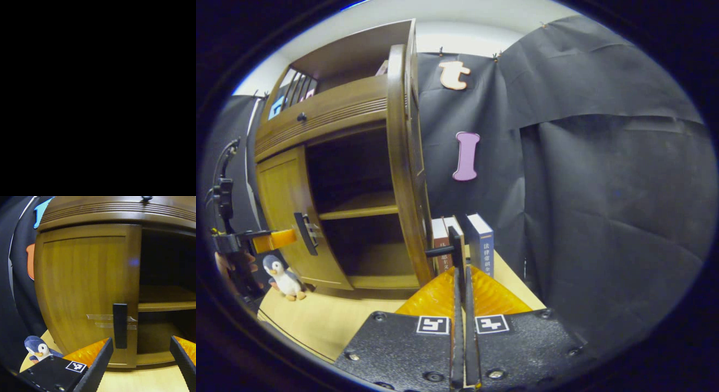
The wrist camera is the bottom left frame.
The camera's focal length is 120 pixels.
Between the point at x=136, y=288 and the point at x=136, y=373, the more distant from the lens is the point at x=136, y=373.
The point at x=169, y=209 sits 14 centimetres from the camera.
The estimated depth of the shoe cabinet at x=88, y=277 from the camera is 25 centimetres.
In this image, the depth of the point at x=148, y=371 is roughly 36 centimetres.
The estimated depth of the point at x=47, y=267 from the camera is 26 centimetres.
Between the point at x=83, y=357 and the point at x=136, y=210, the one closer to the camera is the point at x=83, y=357.
